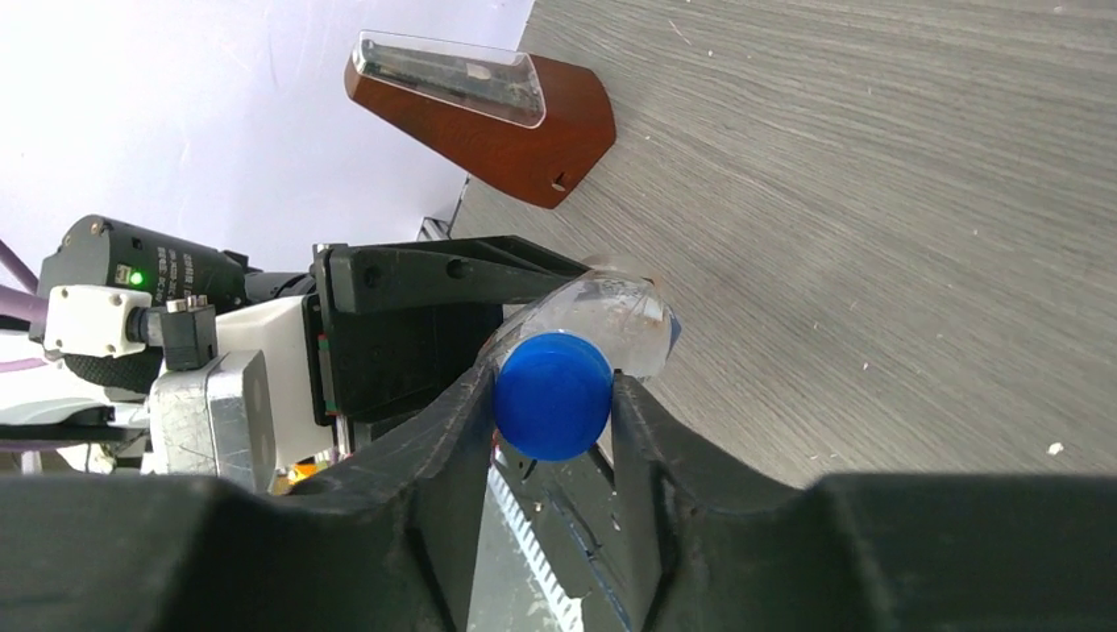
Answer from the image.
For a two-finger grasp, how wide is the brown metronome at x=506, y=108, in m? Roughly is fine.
The brown metronome at x=506, y=108 is roughly 0.10 meters across.

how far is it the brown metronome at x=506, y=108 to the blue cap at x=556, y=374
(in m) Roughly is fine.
The vector from the brown metronome at x=506, y=108 to the blue cap at x=556, y=374 has a length of 0.34 meters.

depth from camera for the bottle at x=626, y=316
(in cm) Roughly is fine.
The distance from the camera to the bottle at x=626, y=316 is 21 centimeters.

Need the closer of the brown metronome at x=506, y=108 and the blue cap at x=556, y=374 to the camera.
Comparing the brown metronome at x=506, y=108 and the blue cap at x=556, y=374, the smaller distance from the camera belongs to the blue cap.

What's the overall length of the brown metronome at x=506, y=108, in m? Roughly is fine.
In real life, the brown metronome at x=506, y=108 is about 0.20 meters long.

